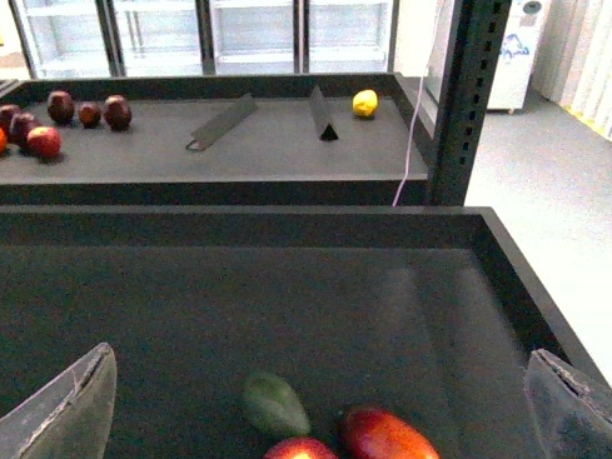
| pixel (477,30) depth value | 0.71 m. |
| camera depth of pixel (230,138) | 1.27 m. |
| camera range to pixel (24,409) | 0.07 m. |
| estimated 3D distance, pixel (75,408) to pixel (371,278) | 0.73 m. |
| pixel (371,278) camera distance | 0.79 m. |
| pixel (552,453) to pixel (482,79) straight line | 0.74 m. |
